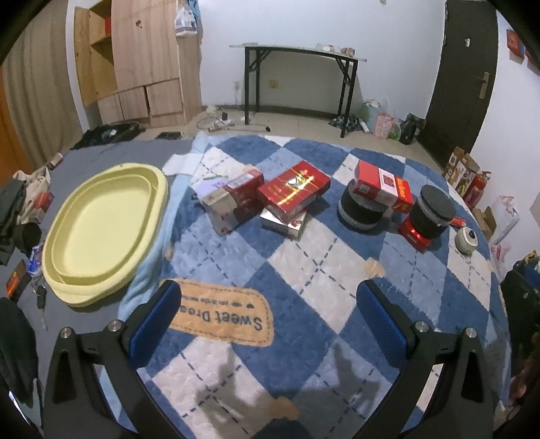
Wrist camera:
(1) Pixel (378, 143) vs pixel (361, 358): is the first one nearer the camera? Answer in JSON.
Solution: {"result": false}
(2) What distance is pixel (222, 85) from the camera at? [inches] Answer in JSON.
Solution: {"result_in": 69.0}
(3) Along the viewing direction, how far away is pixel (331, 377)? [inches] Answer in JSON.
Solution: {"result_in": 6.6}
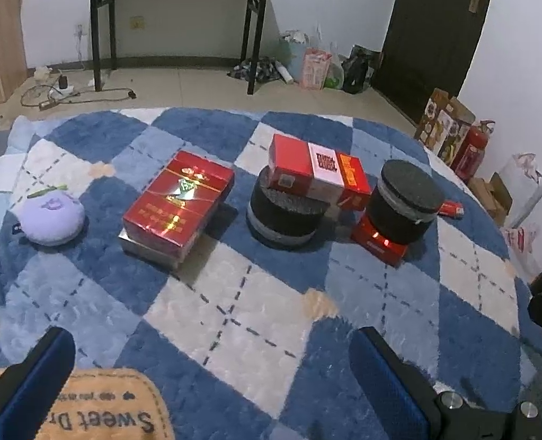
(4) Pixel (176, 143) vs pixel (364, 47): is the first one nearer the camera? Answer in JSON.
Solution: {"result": true}
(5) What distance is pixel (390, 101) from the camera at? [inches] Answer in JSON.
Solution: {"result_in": 84.7}
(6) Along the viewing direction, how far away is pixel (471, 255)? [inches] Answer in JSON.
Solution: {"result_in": 13.8}
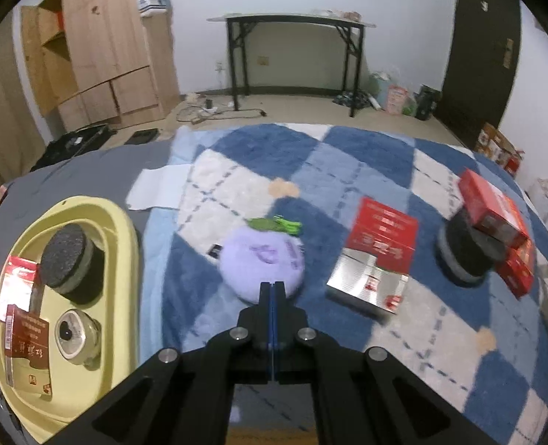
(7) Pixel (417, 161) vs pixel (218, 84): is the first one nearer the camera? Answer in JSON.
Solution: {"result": true}
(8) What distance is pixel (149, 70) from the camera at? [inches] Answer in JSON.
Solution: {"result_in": 45.7}
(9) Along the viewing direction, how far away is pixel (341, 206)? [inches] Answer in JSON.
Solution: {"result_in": 8.5}
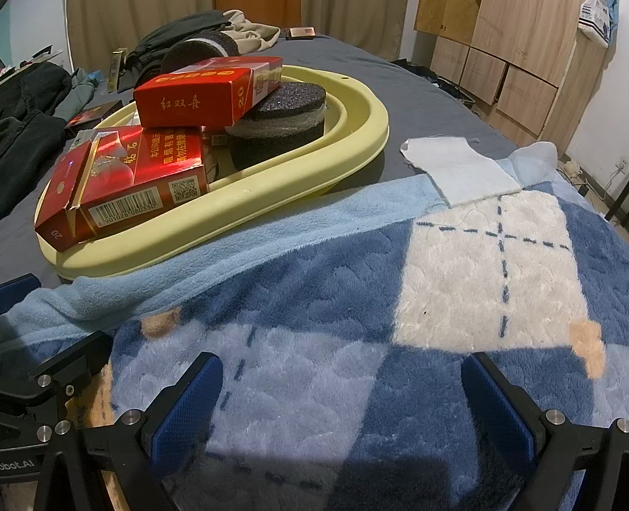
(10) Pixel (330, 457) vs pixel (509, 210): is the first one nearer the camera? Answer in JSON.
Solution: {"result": true}
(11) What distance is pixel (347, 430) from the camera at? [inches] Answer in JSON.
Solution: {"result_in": 3.6}
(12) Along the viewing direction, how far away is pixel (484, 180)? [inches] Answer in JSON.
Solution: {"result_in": 7.1}
